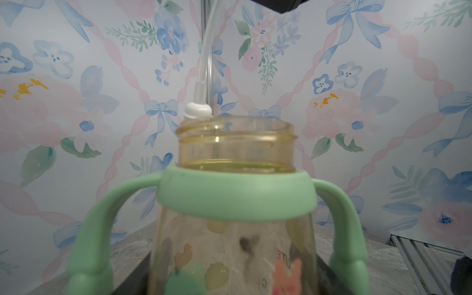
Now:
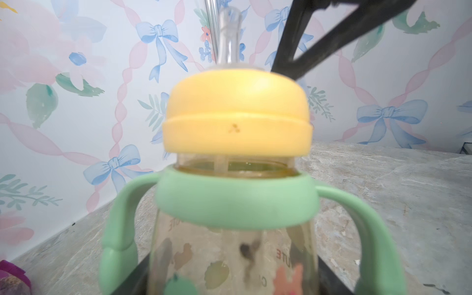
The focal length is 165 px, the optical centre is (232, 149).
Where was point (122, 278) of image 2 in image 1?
moved
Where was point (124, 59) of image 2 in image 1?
[127, 127]
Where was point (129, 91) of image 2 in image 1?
[124, 154]
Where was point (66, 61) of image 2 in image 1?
[75, 127]
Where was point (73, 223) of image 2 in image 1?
out of view
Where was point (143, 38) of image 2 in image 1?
[148, 112]
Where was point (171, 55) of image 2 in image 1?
[169, 126]
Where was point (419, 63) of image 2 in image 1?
[354, 170]
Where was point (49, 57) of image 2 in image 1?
[62, 124]
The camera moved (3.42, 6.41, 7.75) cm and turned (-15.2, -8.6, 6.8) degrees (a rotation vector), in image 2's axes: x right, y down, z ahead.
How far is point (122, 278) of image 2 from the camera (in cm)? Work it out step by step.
In image 1: it moved, so can't triangulate
Depth by eye ≈ 6.7 cm
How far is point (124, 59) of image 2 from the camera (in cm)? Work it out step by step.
In image 1: (127, 127)
Lens distortion: small, but non-square pixels can throw off triangulation
Depth by eye ≈ 45.9 cm
